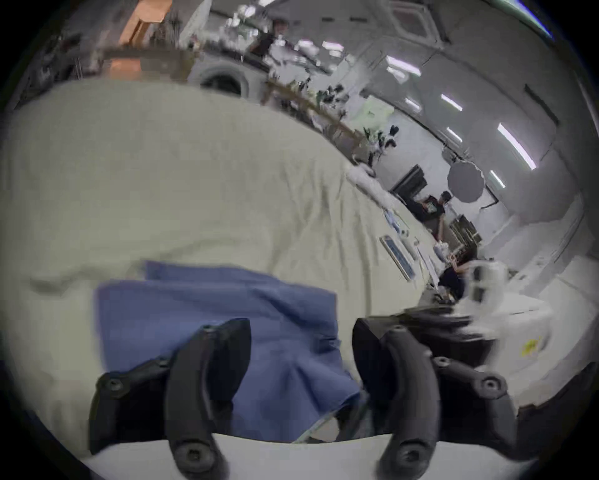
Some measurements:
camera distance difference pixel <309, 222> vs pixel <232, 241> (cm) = 12.0
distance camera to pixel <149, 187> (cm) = 17.2
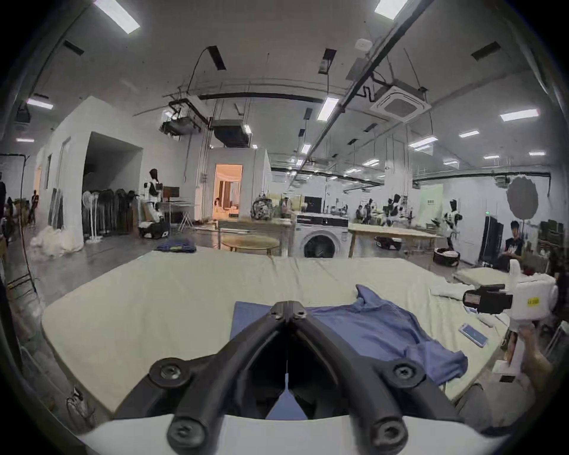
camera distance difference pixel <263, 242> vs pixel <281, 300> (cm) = 147.4
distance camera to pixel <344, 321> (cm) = 50.8
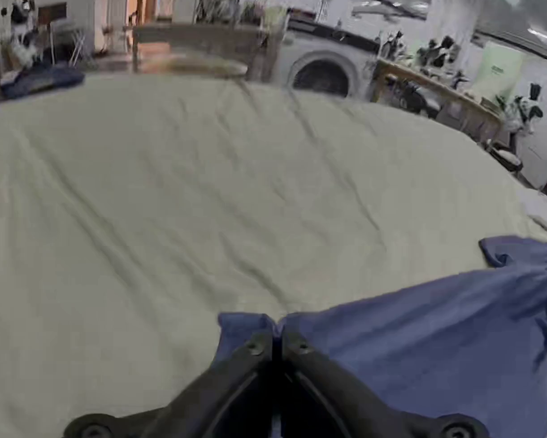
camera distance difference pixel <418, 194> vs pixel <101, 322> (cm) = 27.9
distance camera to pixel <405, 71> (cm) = 132.2
